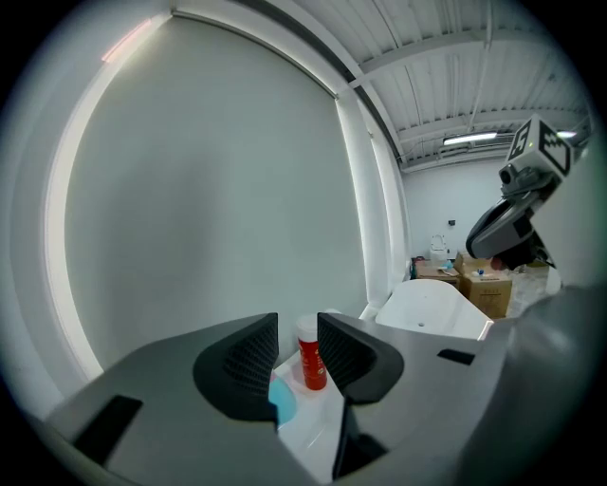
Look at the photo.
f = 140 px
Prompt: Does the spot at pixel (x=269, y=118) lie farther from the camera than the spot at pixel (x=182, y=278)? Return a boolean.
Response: True

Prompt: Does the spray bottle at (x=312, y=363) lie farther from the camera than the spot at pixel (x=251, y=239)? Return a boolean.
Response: False

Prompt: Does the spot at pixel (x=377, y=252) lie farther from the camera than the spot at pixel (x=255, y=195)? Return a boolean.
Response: True

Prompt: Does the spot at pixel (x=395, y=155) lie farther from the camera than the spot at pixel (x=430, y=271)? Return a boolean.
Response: True

